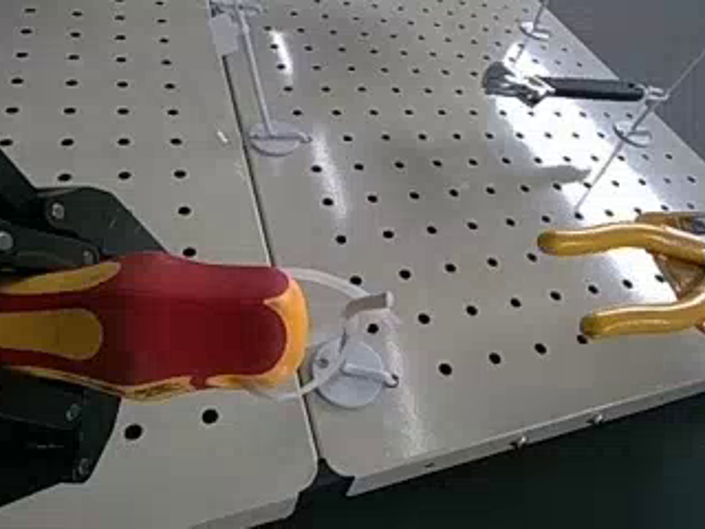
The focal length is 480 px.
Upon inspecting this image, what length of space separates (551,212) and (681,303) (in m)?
0.13

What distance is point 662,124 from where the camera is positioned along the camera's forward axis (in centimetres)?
44.4

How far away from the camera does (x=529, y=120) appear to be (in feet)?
1.30

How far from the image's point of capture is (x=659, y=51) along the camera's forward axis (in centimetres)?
60.3

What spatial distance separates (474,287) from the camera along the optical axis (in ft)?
0.89

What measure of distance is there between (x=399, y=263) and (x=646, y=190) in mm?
233

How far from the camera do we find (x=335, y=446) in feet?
0.66

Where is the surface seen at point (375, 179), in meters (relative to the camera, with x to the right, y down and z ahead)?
(0.015, -0.055, 0.310)

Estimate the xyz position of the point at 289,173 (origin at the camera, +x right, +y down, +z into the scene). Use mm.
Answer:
(-39, -57, 298)

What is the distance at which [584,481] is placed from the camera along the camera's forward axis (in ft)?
0.82

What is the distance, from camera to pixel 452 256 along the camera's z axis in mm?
282

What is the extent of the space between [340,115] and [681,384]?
0.896ft

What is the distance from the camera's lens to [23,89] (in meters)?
0.29

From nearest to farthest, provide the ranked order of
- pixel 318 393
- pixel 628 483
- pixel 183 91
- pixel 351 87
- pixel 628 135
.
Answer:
pixel 318 393, pixel 628 483, pixel 183 91, pixel 351 87, pixel 628 135

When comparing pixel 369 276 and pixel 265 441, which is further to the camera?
pixel 369 276

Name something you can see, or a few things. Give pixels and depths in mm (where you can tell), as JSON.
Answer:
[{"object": "red-and-yellow screwdriver handle", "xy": [208, 322]}, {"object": "white ring", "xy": [327, 278]}, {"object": "hook", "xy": [351, 373], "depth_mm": 219}]

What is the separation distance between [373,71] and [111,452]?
1.087 feet

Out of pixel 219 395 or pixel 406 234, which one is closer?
pixel 219 395
